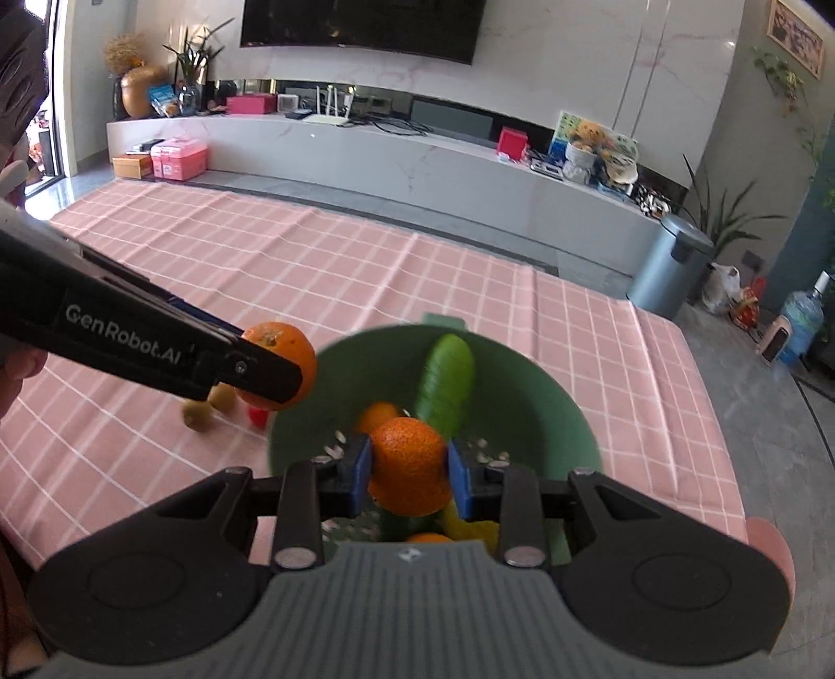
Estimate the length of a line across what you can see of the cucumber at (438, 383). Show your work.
Physical span ≈ 3.4 cm
Opposite edges: (421, 378), (470, 393)
Apparent span = √((470 - 421)² + (393 - 378)²) = 51 px
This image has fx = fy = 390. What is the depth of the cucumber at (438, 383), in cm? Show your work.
Depth = focal length × physical span / apparent span = 390 × 3.4 / 51 = 26.0 cm
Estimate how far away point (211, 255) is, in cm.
43.8
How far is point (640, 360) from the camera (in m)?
0.43
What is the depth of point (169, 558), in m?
0.05
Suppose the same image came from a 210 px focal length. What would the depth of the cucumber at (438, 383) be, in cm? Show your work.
Depth = focal length × physical span / apparent span = 210 × 3.4 / 51 = 14.0 cm
